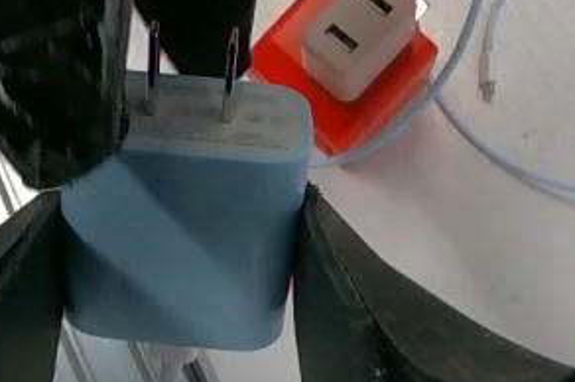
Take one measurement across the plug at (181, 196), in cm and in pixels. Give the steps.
Physical span ≈ 4.7 cm
Edges: (157, 342), (202, 78)
Apparent span = √((202 - 157)² + (342 - 78)²) = 268 px
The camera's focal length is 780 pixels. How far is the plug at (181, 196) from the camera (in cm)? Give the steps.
Distance from the camera = focal length × physical span / apparent span = 780 × 4.7 / 268 = 13.7 cm
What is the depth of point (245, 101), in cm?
13.4
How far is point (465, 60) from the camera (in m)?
0.37
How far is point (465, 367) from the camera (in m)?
0.07
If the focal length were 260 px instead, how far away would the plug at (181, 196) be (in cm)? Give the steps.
Distance from the camera = focal length × physical span / apparent span = 260 × 4.7 / 268 = 4.6 cm
